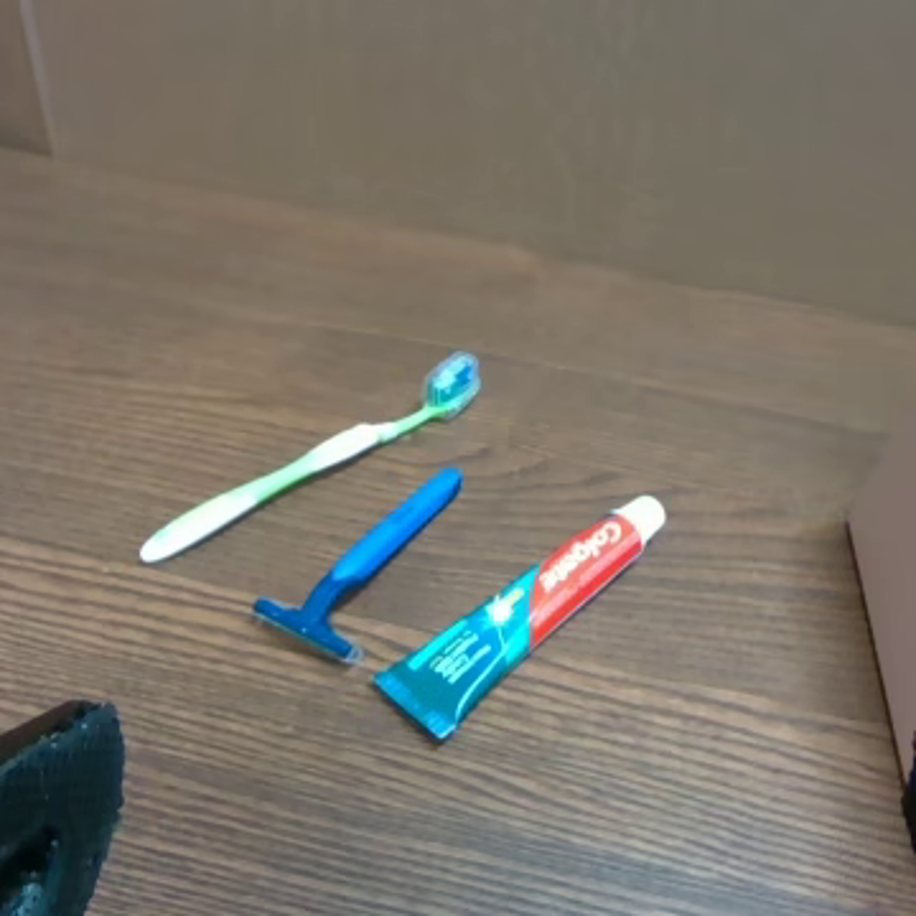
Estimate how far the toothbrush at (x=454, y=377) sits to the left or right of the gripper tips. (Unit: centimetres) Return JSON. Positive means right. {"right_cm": -2.9}
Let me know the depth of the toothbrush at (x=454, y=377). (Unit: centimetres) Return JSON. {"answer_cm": 41.6}
